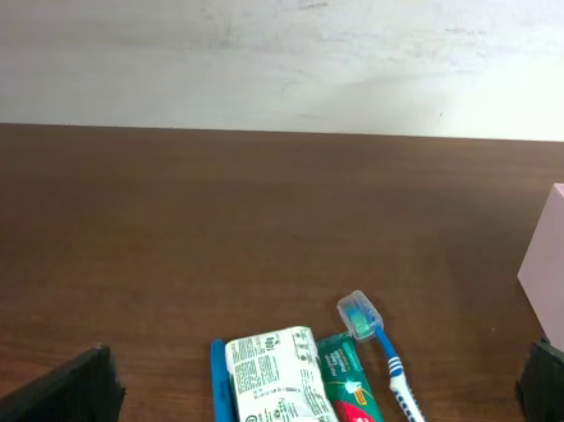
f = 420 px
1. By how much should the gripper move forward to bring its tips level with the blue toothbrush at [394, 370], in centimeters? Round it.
Approximately 13 centimeters.
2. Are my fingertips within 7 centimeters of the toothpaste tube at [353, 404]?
No.
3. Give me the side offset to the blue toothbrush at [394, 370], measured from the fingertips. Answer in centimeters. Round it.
Looks like 5 centimeters to the right.
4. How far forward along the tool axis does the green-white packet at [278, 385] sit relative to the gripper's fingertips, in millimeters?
About 99 millimeters, forward only.
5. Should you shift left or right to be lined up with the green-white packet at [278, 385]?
Hmm, left.
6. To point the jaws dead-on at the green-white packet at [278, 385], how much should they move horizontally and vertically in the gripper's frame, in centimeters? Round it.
It's 3 centimeters to the left and 12 centimeters down in the gripper's frame.
